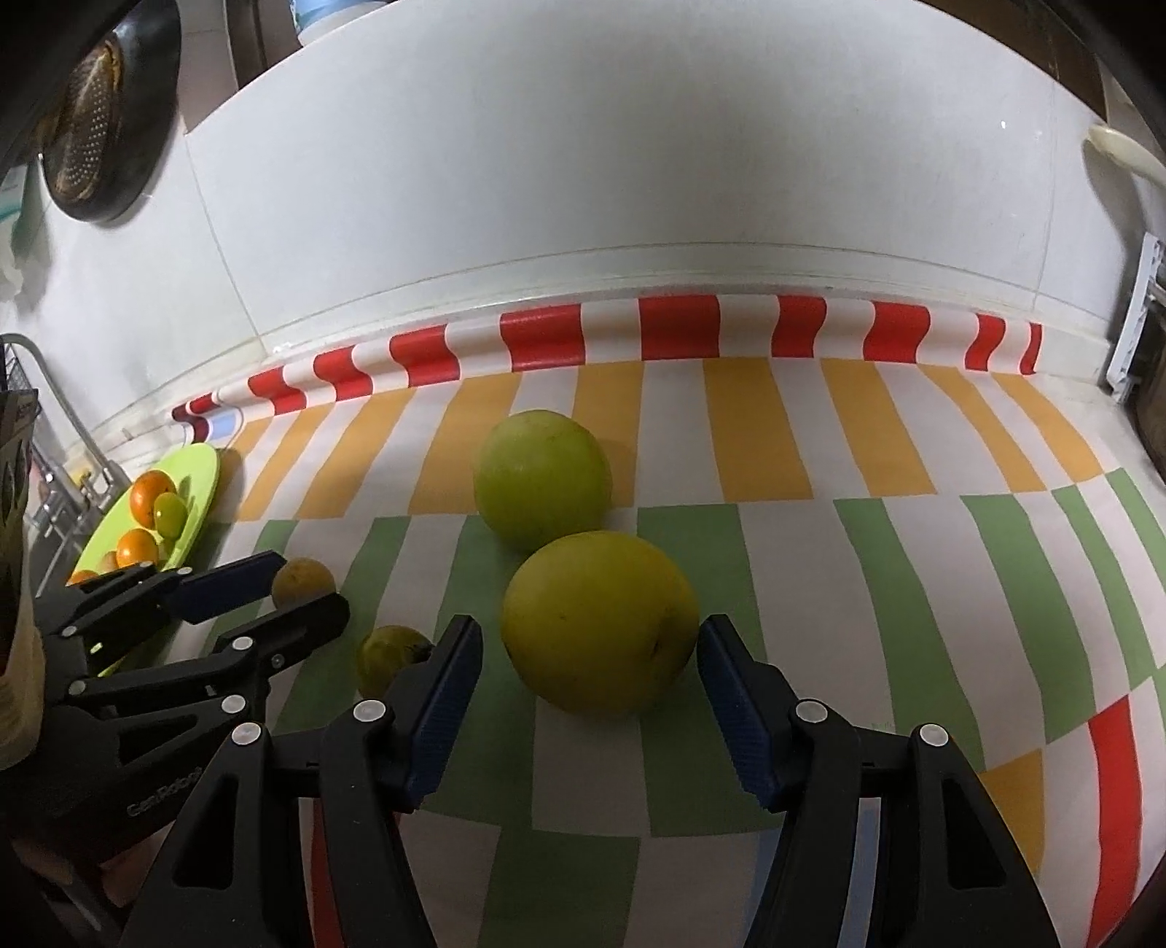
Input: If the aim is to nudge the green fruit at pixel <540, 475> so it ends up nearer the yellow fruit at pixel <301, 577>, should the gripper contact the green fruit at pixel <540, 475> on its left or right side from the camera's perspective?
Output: right
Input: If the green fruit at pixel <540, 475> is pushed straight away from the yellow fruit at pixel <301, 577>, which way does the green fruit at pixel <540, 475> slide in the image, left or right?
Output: right
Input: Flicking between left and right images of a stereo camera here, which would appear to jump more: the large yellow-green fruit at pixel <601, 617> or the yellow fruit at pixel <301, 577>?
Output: the large yellow-green fruit
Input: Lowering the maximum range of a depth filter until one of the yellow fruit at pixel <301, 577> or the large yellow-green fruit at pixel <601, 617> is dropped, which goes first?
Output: the yellow fruit
